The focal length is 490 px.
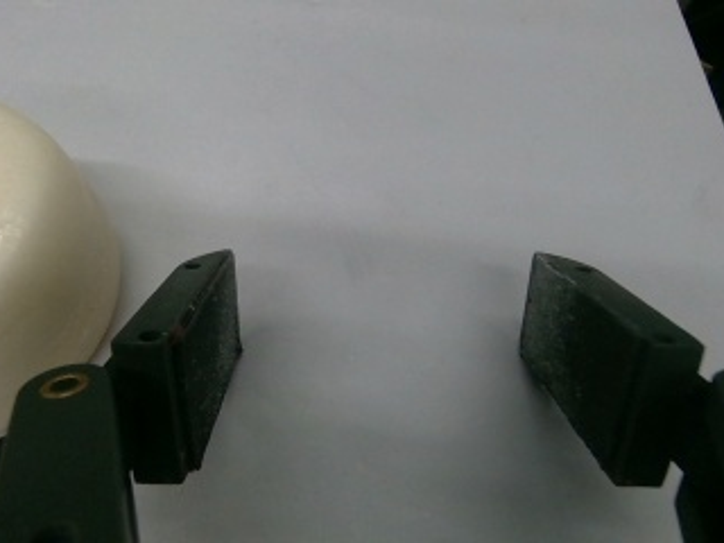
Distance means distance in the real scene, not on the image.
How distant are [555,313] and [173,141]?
105 millimetres

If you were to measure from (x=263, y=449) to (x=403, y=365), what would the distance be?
34 millimetres

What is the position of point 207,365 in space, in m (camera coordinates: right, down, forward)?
(-0.023, 0.014, 0.073)

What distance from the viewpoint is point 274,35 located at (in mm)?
154

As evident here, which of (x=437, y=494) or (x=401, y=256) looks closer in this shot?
(x=437, y=494)

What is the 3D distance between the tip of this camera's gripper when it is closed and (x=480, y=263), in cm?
2.7

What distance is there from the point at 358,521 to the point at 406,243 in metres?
0.062

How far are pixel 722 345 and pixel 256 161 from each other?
12.1cm

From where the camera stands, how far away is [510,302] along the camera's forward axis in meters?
0.116

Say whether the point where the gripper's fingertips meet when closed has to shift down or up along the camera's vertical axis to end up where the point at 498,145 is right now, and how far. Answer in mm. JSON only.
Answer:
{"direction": "up", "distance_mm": 41}

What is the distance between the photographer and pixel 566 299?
83 mm

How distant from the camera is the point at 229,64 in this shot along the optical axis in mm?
147

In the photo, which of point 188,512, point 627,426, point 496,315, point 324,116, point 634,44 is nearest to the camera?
point 627,426

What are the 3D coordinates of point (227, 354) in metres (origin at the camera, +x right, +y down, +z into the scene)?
(-0.023, 0.014, 0.085)

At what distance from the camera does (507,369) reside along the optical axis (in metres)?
0.108

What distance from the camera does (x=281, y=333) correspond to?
0.354ft

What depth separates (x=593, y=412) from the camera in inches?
2.96

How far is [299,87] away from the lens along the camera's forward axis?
14.4cm

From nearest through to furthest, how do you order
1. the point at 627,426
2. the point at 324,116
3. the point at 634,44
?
the point at 627,426, the point at 324,116, the point at 634,44

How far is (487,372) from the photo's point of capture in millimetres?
108

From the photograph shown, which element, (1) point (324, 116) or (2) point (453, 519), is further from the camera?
(1) point (324, 116)

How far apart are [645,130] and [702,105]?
0.078 feet

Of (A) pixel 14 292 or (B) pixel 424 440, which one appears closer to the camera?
(A) pixel 14 292

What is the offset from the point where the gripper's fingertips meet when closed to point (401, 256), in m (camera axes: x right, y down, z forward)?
(0.006, -0.010, 0.007)

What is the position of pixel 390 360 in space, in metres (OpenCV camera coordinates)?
(0.006, 0.019, 0.107)

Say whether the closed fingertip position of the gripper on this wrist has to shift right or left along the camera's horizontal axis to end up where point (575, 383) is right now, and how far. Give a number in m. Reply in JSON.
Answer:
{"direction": "right", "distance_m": 0.030}

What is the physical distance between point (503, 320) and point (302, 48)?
10.2 centimetres
